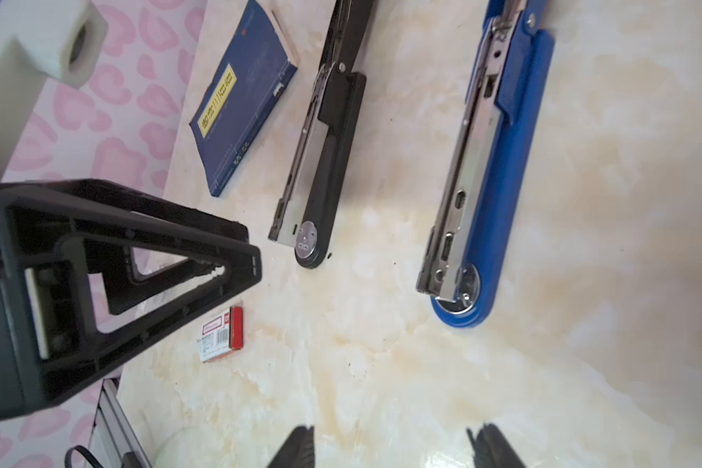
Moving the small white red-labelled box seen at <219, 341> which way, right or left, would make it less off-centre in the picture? right
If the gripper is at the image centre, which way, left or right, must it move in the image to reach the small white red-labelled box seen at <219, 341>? left
